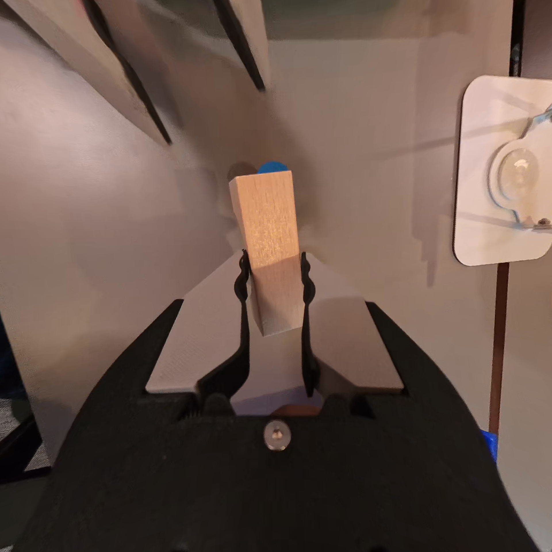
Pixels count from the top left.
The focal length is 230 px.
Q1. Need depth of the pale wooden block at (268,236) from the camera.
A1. Depth: 12.6 cm.

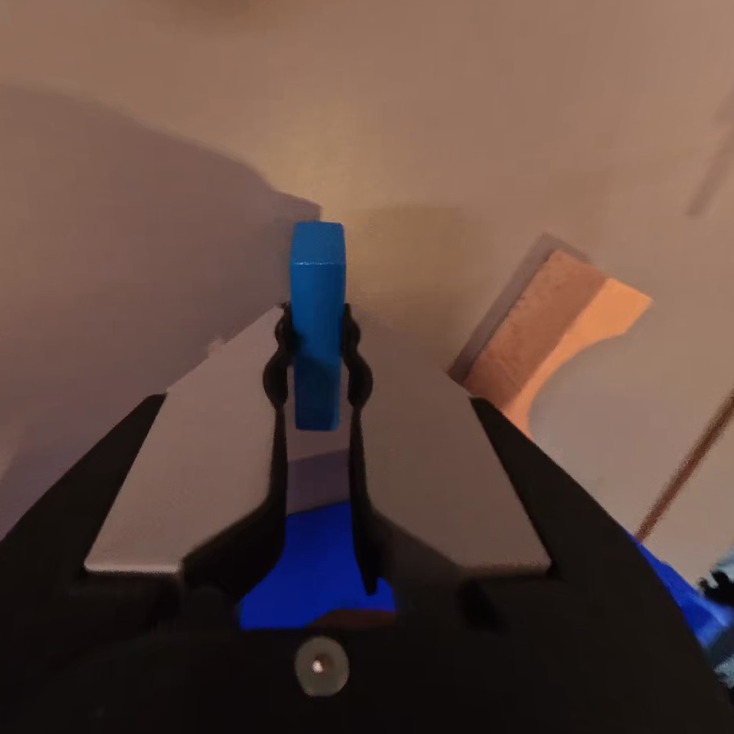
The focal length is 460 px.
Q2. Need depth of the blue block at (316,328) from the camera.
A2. Depth: 12.5 cm.

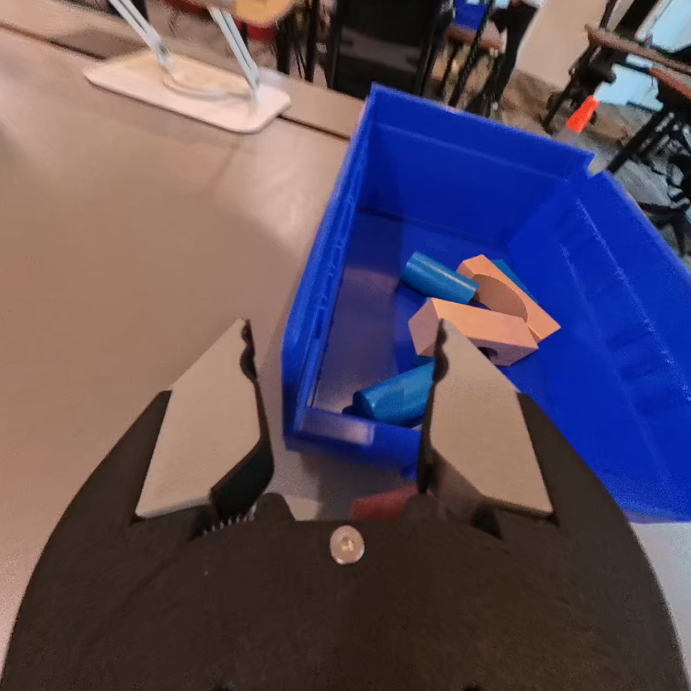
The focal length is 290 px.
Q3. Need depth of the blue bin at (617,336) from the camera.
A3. Depth: 19.4 cm.

